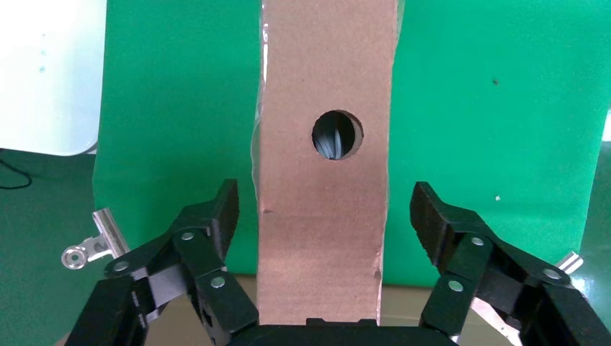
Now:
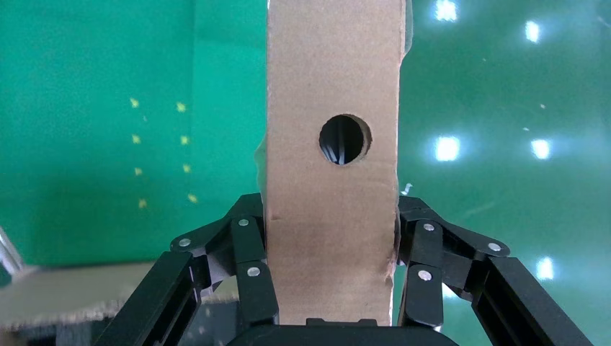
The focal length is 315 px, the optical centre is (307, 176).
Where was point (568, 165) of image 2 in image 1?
out of view
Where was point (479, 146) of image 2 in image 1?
out of view
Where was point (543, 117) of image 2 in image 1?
out of view
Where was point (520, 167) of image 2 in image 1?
out of view
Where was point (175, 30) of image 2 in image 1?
out of view
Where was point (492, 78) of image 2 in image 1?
out of view
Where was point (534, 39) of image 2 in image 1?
out of view
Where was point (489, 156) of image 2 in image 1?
out of view
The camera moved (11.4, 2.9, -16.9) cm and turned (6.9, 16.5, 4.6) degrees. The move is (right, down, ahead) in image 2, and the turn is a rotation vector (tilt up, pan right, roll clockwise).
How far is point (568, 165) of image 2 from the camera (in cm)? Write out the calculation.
In image 1: out of view, so can't triangulate
Depth: about 69.0 cm
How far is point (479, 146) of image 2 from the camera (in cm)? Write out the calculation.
In image 1: out of view, so can't triangulate
Depth: about 62.9 cm
